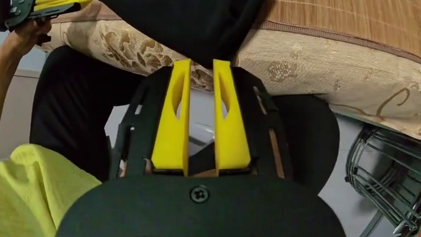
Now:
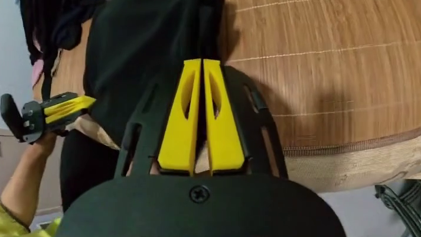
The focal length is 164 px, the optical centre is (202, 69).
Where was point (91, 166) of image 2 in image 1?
[77, 85]
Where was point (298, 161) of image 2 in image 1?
[338, 45]
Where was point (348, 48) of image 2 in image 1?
out of view
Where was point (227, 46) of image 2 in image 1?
out of view
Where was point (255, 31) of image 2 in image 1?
out of view
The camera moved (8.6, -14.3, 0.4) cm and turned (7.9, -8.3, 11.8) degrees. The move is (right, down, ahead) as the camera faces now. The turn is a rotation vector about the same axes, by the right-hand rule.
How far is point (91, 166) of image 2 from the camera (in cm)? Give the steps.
Match in image 1: (77, 85)
Lens distortion: too large to triangulate
Depth by eye ≈ 37.5 cm
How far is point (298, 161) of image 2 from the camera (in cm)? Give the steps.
Match in image 1: (338, 45)
Lens distortion: too large to triangulate
Depth by eye ≈ 14.0 cm
